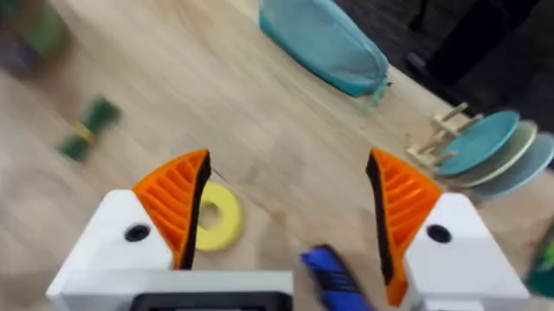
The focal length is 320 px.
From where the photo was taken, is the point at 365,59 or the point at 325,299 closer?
the point at 325,299

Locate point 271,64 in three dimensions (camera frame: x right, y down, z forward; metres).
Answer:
(-0.015, -0.147, 0.539)

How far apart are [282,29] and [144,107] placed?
25.0 cm

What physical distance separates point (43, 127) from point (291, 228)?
0.414m

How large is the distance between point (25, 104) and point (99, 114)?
0.429ft

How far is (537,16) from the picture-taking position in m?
1.665

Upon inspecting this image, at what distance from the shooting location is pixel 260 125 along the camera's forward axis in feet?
1.645

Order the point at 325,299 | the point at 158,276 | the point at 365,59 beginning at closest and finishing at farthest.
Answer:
the point at 158,276 < the point at 325,299 < the point at 365,59

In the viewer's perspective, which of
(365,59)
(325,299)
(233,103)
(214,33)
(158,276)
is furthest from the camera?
(214,33)

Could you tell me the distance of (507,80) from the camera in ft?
5.046

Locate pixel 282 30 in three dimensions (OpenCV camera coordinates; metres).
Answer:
(0.004, -0.186, 0.490)

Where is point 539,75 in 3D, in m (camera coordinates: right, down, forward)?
(1.271, -0.369, 1.549)

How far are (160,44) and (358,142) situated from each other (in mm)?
373

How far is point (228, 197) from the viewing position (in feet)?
1.475

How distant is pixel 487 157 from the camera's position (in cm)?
38.4

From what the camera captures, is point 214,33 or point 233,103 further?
point 214,33

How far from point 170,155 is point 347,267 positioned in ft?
0.998

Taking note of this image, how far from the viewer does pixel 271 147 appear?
49.0 cm

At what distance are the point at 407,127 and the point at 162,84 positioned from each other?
0.404m

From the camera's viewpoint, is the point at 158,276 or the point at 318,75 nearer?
the point at 158,276

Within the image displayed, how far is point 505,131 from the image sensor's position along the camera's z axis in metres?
0.383

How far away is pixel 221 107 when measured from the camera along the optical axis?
51.0cm

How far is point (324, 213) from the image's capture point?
457mm
